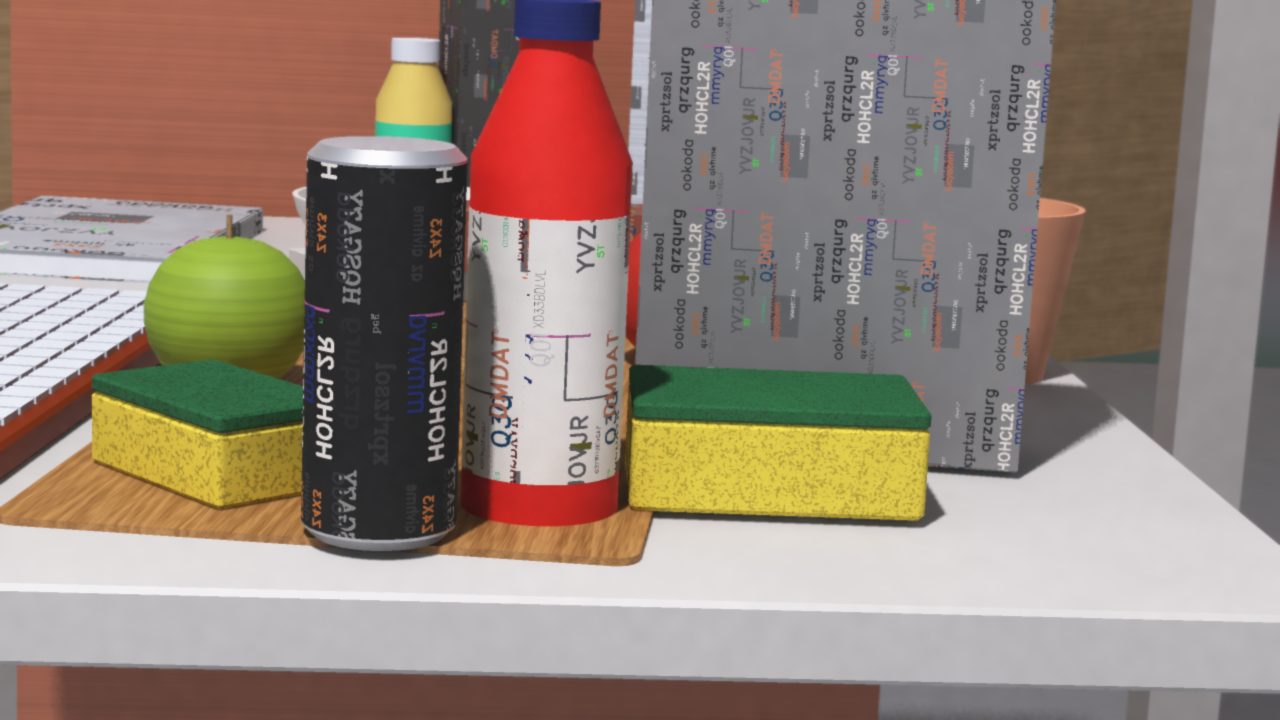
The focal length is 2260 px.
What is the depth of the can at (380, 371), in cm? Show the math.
True span ≈ 13.7 cm
Endpoints: (375, 550), (388, 137)
Span in pixels = √((388 − 375)² + (550 − 137)²) = 413 px
Depth = focal length × true span / span in pixels = 2260 × 13.7 / 413 = 75.0 cm
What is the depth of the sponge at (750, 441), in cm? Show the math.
True span ≈ 10.9 cm
Endpoints: (626, 437), (928, 448)
Span in pixels = √((928 − 626)² + (448 − 437)²) = 302 px
Depth = focal length × true span / span in pixels = 2260 × 10.9 / 302 = 81.6 cm
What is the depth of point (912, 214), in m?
0.887
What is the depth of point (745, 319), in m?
0.903
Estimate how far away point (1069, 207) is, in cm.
110.8
